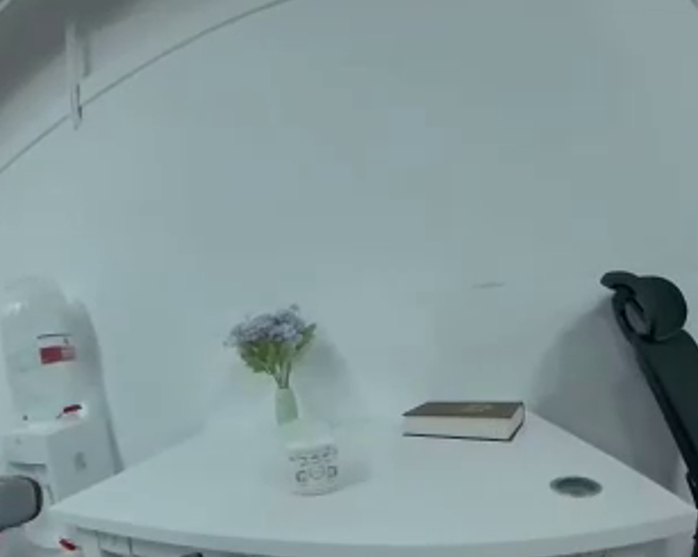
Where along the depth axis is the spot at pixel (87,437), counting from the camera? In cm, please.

The depth is 86.6 cm.

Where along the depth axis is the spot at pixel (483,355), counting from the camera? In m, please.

Looks like 0.934 m.

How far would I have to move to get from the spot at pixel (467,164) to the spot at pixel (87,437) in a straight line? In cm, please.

I get 149.4 cm.

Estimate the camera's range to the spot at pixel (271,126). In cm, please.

About 110.8 cm.

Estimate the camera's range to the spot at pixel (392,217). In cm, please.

I'd estimate 101.9 cm.

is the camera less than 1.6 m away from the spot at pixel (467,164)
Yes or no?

yes

